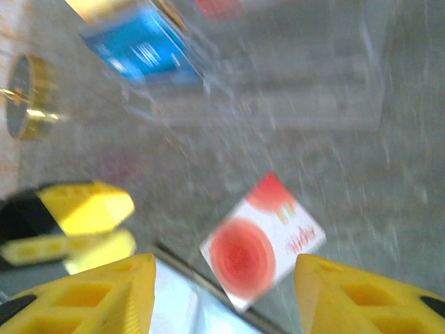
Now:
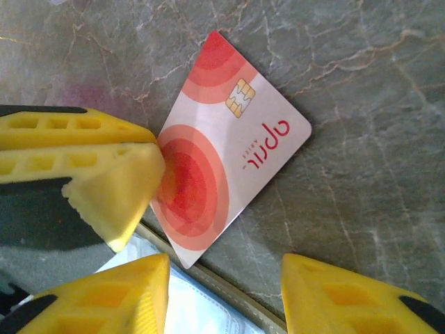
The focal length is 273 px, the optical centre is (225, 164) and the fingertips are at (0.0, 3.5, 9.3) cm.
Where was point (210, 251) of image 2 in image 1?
[259, 303]
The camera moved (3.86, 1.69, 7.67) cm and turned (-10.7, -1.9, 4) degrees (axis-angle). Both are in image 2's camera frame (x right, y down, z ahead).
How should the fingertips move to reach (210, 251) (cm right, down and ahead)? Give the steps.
In image 1: (259, 303)
Lens distortion: small
Corrected for the turn = (259, 303) rotated by (10.7, 1.9, -4) degrees = (273, 242)
Disparity in x = 273 − 210 = 63 px
Pixels from centre = 273 − 225 = 48 px
Depth = (focal length × move right − pixels from centre × move ahead) / disparity = (273 × 3.86 − 48 × 7.67) / 63 = (1053.78 − 368.16) / 63 = 685.62 / 63 = 10.9 cm
Right of the camera = (x − centre x) × depth / focal length = (210 − 225) × 10.9 / 273 = -0.6 cm
Down from the camera = (y − centre y) × depth / focal length = (251 − 164) × 10.9 / 273 = 3.5 cm
From the fingertips = (right, down, depth) − fingertips = (-0.6, 3.5, 10.9) − (0.0, 3.5, 9.3) = (-0.6, 0.0, 1.6) cm
If I closed now, would that point be between the fingertips? maybe
